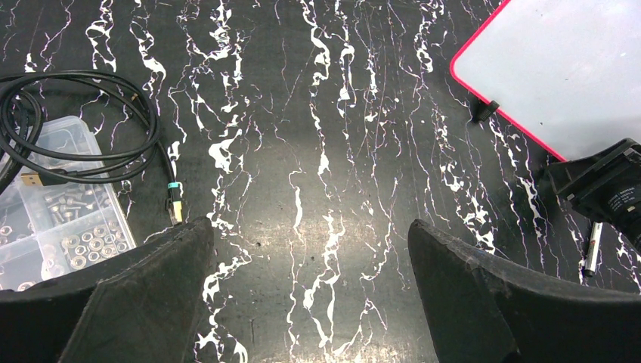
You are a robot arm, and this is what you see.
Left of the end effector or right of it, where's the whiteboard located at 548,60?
right
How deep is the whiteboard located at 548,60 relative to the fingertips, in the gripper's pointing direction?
0.307 m
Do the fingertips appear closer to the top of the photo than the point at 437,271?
yes
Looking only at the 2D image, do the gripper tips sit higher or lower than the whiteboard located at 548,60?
lower
